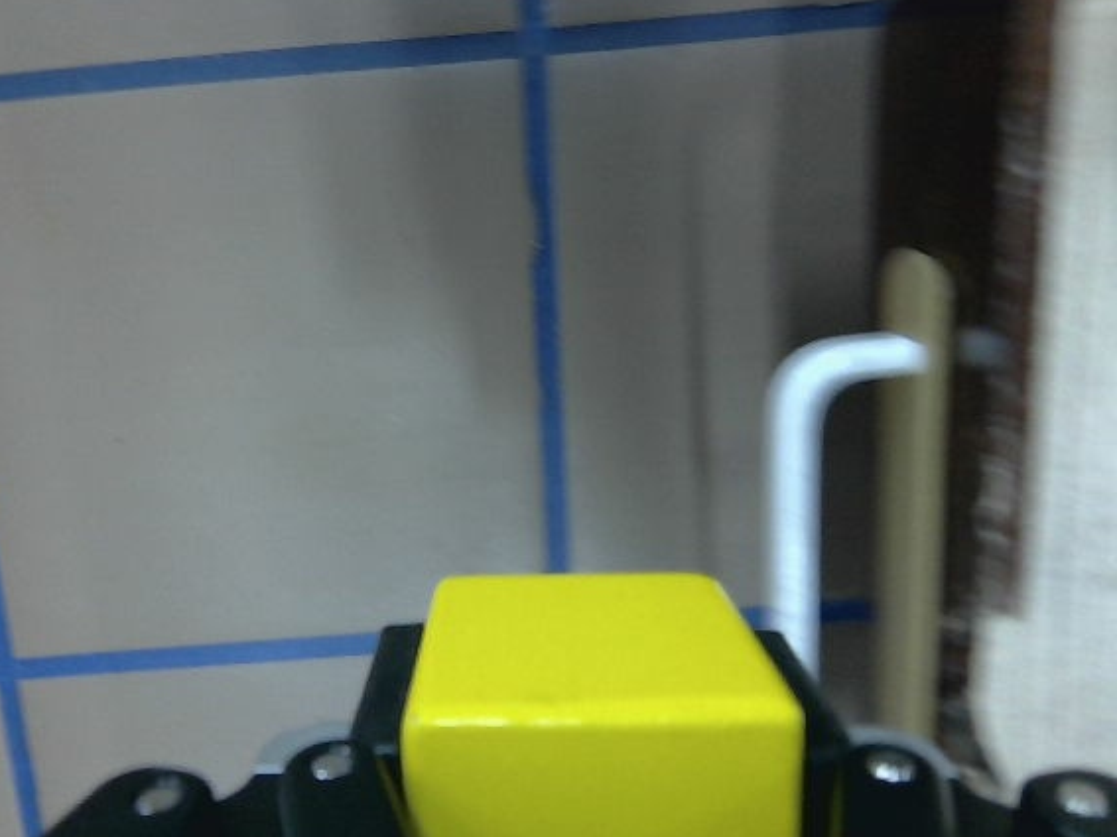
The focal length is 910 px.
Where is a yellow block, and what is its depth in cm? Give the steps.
Position in the image: (615, 715)
Edge pixels: (406, 714), (800, 714)
Apparent size = 800 - 406 = 394 px
Actual size ~ 4.9 cm
Distance = focal length * actual size / apparent size = 910 * 4.9 / 394 = 11.3 cm
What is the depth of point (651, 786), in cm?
11.6
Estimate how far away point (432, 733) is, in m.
0.114
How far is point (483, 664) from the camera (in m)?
0.126
